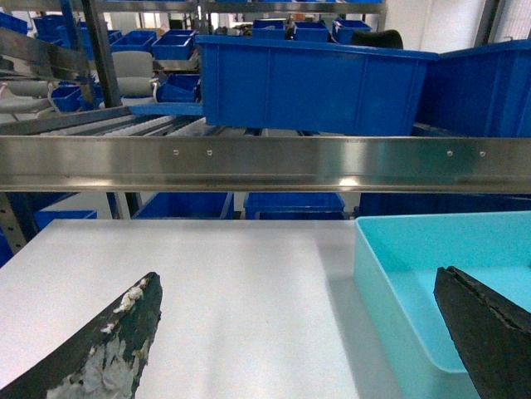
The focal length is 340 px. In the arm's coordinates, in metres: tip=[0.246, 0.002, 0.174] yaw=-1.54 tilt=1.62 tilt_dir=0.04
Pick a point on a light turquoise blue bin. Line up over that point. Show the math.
Light turquoise blue bin: pixel (413, 337)
Where the gripper would land: below the image
Error right in the image ≈ 0.121 m
Error up in the image ≈ 0.133 m
Image right, in the arm's axes = (cos(yaw), sin(yaw)) = (cos(-1.54), sin(-1.54)) = (0.031, -1.000)
Image up, in the arm's axes = (-sin(yaw), cos(yaw)) = (1.000, 0.031)
Move = error right × image right + error up × image up = 0.121 × (0.031, -1.000) + 0.133 × (1.000, 0.031) = (0.137, -0.117) m
New position = tip + move = (0.246, 0.002) + (0.137, -0.117) = (0.383, -0.115) m
Distance to move = √(0.137² + (-0.117)²) = 0.180 m
Lined up before the move (within 0.02 m)? 0.180 ≥ 0.02, so no
